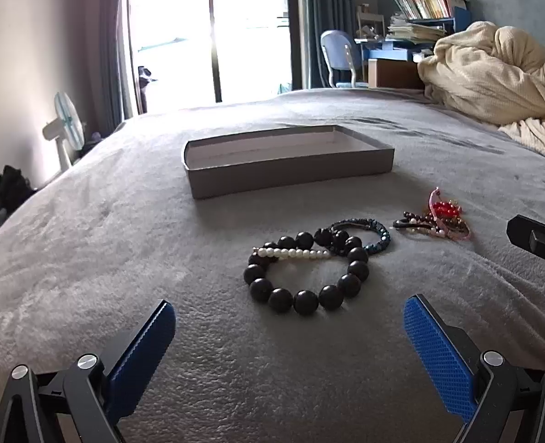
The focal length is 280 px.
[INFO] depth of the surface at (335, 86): 175 centimetres
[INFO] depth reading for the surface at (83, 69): 189 centimetres
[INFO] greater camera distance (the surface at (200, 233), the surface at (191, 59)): the surface at (191, 59)
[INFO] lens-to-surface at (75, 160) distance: 178 centimetres
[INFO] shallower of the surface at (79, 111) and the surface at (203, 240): the surface at (203, 240)
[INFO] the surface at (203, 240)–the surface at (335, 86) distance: 184 centimetres
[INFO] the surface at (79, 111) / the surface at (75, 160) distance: 53 centimetres
